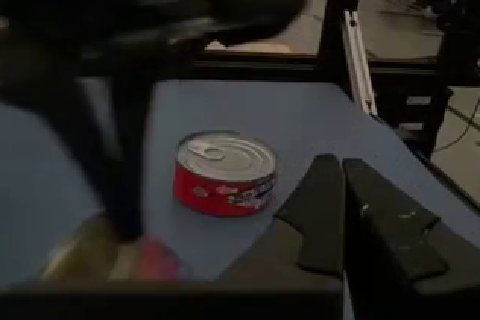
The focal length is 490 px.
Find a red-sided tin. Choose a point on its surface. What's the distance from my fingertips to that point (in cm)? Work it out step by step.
Where the fingertips would meet: at (349, 184), depth: about 11.0 cm
Red-sided tin: at (225, 161), depth: about 39.4 cm
Forward = object depth - fingertip depth = 39.4 - 11.0 = 28.4 cm
Right of the fingertips: about -7.3 cm
Down from the fingertips: about 3.1 cm
Distance = sqrt(forward^2 + right^2 + down^2) = sqrt(28.4^2 + (-7.3)^2 + 3.1^2) = 29.5 cm
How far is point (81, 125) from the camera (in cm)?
19.3
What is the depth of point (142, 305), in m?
0.035
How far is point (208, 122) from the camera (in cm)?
52.7
